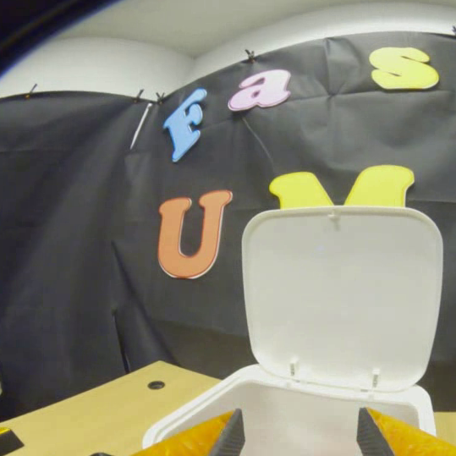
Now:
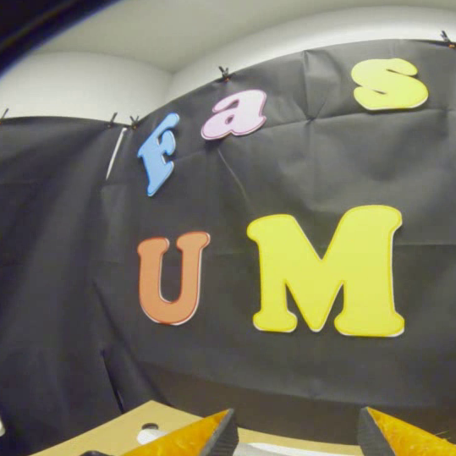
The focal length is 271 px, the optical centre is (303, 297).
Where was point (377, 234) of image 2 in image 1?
[391, 190]
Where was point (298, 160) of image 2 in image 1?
[319, 127]
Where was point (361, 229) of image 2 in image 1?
[377, 185]
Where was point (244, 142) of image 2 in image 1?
[269, 113]
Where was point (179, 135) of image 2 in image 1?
[206, 108]
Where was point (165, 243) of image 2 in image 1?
[188, 202]
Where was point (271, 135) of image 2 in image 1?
[295, 107]
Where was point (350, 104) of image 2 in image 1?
[368, 83]
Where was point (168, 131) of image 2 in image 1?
[195, 104]
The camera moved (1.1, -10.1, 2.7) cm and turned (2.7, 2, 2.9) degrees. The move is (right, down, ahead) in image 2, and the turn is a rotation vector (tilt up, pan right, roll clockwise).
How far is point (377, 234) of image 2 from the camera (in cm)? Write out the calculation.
In image 1: (391, 190)
Lens distortion: too large to triangulate
Estimated depth: about 50.9 cm
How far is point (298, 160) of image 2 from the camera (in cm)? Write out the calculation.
In image 1: (319, 127)
Lens distortion: too large to triangulate
Estimated depth: about 56.2 cm
